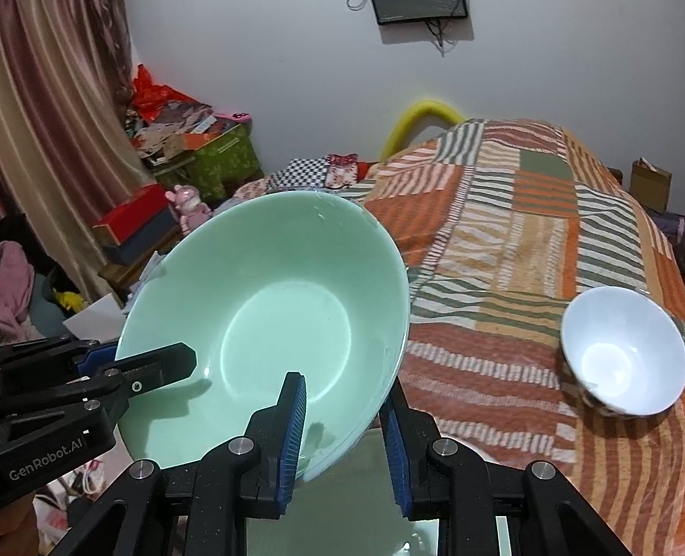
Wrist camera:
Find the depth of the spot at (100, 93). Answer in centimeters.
About 122.0 cm from the camera.
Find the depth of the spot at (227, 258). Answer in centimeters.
About 17.5 cm from the camera.
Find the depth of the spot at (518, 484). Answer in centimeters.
About 6.2 cm from the camera.
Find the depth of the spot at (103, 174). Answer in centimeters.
About 132.8 cm from the camera.
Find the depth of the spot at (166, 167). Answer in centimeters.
About 145.2 cm from the camera.
